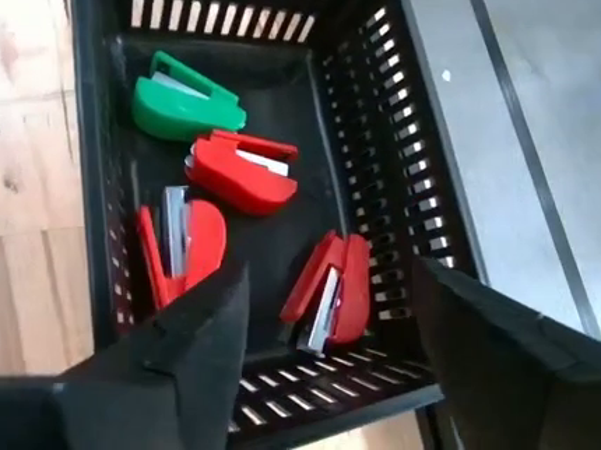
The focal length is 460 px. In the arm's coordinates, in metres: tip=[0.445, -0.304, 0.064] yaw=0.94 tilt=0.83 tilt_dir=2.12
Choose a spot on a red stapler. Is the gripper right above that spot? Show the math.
Red stapler: at (235, 164)
Going straight down, the gripper lands at: (257, 314)
Gap right in the image ≈ -0.016 m
Gap up in the image ≈ 0.046 m
Image right, in the arm's axes = (cos(yaw), sin(yaw)) = (cos(0.94), sin(0.94)) = (0.590, 0.808)
Image up, in the arm's axes = (-sin(yaw), cos(yaw)) = (-0.808, 0.590)
Move = gap right × image right + gap up × image up = -0.016 × (0.590, 0.808) + 0.046 × (-0.808, 0.590) = (-0.047, 0.014) m
Goal = tip + move = (0.445, -0.304) + (-0.047, 0.014) = (0.398, -0.290) m
Distance to move = √((-0.047)² + 0.014²) = 0.049 m
Lined up (within 0.02 m)? 0.049 ≥ 0.02, so no
